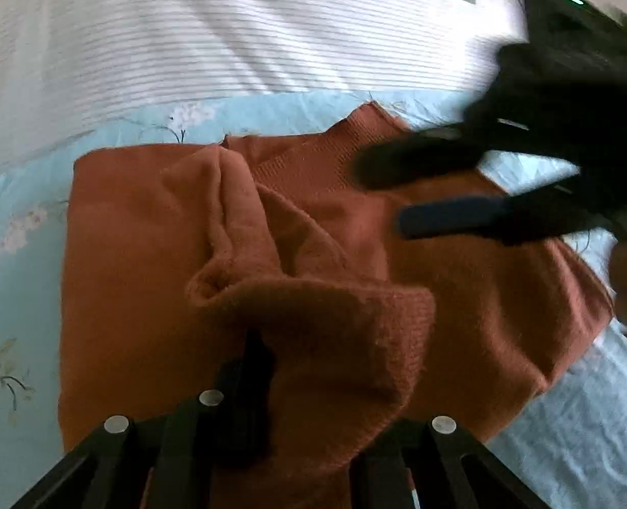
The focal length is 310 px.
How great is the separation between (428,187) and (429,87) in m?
0.35

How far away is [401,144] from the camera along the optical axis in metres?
0.12

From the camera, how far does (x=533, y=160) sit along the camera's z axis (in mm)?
303

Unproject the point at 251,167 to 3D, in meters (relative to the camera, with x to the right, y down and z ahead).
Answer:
(-0.052, -0.075, 0.259)

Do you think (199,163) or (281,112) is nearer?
(199,163)

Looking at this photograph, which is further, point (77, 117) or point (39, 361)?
point (77, 117)

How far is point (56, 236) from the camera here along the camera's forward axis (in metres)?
0.21

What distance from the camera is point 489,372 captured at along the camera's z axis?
138 mm

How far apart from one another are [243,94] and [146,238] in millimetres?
286

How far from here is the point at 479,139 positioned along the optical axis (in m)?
0.10

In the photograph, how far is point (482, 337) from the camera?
14.9 cm

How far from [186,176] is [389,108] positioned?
0.938 feet

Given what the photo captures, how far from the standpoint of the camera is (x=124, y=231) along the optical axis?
179 mm

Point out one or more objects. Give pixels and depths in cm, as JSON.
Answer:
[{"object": "white striped pillow", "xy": [164, 33], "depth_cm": 28.4}, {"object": "rust-orange knitted garment", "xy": [144, 241], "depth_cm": 17.6}]

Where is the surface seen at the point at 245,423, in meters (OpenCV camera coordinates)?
(-0.018, 0.047, 0.076)

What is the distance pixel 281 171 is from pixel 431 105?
0.29m

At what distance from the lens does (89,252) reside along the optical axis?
6.53 inches

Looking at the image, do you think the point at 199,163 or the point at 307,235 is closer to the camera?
the point at 307,235
